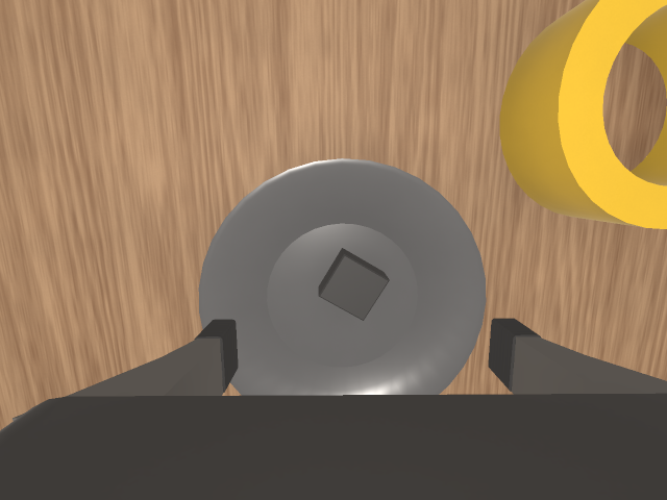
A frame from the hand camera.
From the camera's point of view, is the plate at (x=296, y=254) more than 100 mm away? yes
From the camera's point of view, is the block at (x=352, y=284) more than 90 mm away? yes
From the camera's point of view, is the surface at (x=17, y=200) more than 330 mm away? no
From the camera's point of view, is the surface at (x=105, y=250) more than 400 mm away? no
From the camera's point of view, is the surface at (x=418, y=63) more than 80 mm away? yes
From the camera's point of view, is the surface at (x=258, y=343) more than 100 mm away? yes
